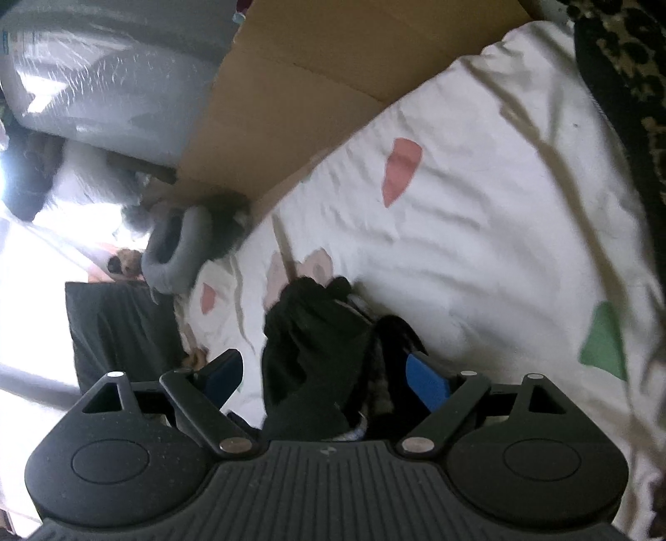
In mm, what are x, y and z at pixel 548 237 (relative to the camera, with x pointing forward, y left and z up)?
(157, -136, 28)

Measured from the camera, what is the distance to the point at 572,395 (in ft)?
0.419

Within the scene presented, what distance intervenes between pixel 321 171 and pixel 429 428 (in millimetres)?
431

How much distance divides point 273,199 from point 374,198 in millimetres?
392

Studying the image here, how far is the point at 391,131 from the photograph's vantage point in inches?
12.66

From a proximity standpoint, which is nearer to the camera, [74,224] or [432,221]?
[432,221]

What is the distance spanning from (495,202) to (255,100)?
35.8 centimetres

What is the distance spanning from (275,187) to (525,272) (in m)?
0.603

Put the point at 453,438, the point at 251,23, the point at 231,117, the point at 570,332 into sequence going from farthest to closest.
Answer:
the point at 231,117 > the point at 251,23 > the point at 570,332 > the point at 453,438

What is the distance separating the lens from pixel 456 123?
23.8cm

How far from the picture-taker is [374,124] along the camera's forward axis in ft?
1.162

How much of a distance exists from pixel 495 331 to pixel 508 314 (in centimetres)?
1.5

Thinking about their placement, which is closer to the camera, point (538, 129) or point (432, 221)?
point (538, 129)

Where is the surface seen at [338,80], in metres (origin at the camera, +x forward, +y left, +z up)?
(0.320, -0.010, 0.246)

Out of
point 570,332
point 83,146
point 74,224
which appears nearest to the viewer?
point 570,332

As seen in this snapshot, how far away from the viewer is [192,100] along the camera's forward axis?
45.4 centimetres

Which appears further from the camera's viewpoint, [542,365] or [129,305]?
[129,305]

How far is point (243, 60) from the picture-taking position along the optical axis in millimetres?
300

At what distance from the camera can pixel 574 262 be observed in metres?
0.137

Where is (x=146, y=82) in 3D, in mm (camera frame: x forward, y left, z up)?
(396, 330, 360)

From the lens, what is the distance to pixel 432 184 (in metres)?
0.260

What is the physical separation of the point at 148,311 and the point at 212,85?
70.9 centimetres

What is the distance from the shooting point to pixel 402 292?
0.268 meters
